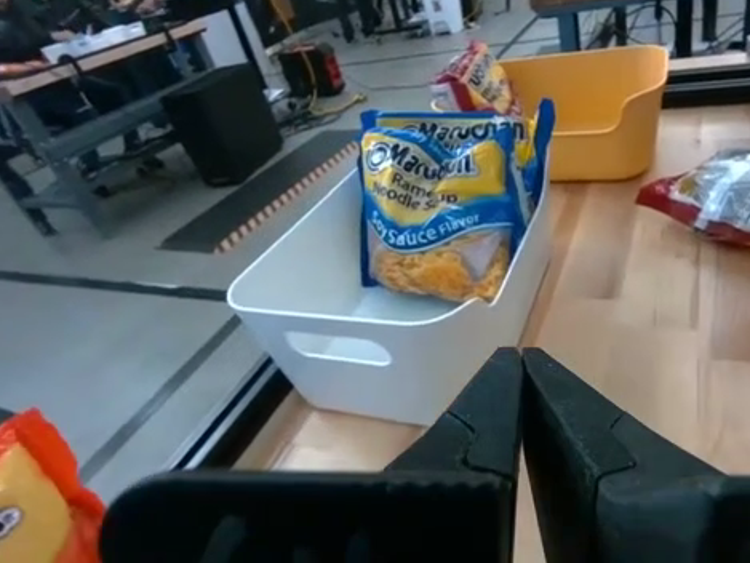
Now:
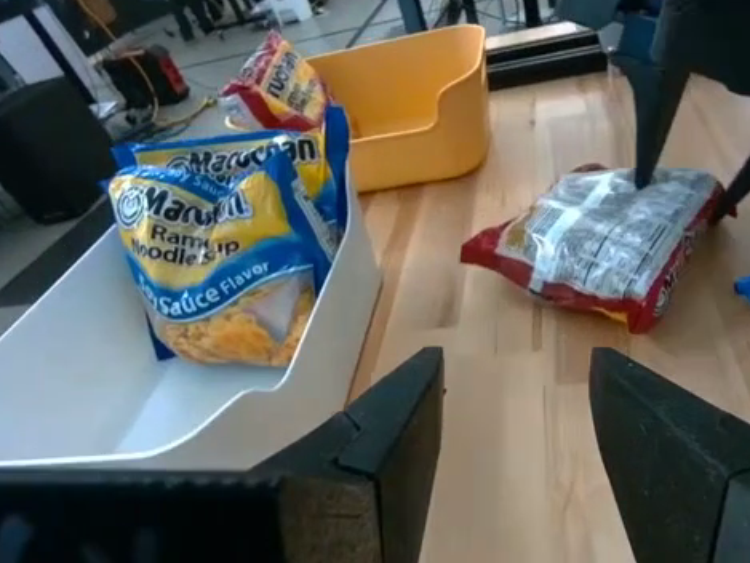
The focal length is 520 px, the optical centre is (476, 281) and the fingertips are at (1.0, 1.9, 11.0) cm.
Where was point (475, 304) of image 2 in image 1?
[636, 285]
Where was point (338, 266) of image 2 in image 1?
[533, 228]
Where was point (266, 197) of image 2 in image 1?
[493, 161]
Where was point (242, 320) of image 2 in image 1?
[450, 258]
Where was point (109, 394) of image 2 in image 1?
[324, 303]
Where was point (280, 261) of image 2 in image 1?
[489, 215]
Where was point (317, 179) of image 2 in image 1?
[523, 157]
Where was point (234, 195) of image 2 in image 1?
[465, 157]
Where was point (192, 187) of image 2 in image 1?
[426, 148]
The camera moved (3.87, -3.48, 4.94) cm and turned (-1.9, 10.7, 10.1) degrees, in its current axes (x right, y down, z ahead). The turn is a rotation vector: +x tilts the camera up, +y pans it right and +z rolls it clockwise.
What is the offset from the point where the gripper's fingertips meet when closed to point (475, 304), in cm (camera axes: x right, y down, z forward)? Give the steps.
Same point in image 1: (636, 285)
Lens distortion: small
Without the rotation = (636, 285) rotated by (1.9, -10.7, -10.1) degrees = (532, 249)
Shift in x = 532 - 475 = 57 px
Pixels from centre = 532 - 476 = 56 px
Depth = (focal length * move right - pixels from centre * move ahead) / shift = (520 * 3.87 - 56 * 4.94) / 57 = (2012.4 - 276.64) / 57 = 1735.76 / 57 = 30.5 cm
Right of the camera = (x - centre x) * depth / focal length = (475 - 476) * 30.5 / 520 = -0.1 cm
Down from the camera = (y - centre y) * depth / focal length = (304 - 281) * 30.5 / 520 = 1.3 cm
Offset = (right, down, depth) - fingertips = (-0.1, 1.3, 30.5) - (1.0, 1.9, 11.0) = (-1.1, -0.6, 19.5) cm
Between the fingers? no
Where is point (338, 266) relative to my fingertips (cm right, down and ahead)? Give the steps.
Same point in image 1: (533, 228)
Lens distortion: small
Without the rotation = (533, 228) rotated by (1.9, -10.7, -10.1) degrees = (424, 210)
Shift in x = 424 - 338 = 86 px
Pixels from centre = 424 - 476 = -52 px
Depth = (focal length * move right - pixels from centre * move ahead) / shift = (520 * 3.87 - (-52) * 4.94) / 86 = (2012.4 - (-256.88)) / 86 = 2269.28 / 86 = 26.4 cm
Right of the camera = (x - centre x) * depth / focal length = (338 - 476) * 26.4 / 520 = -7.0 cm
Down from the camera = (y - centre y) * depth / focal length = (266 - 281) * 26.4 / 520 = -0.8 cm
Offset = (right, down, depth) - fingertips = (-7.0, -0.8, 26.4) - (1.0, 1.9, 11.0) = (-8.0, -2.7, 15.4) cm
Between the fingers? no
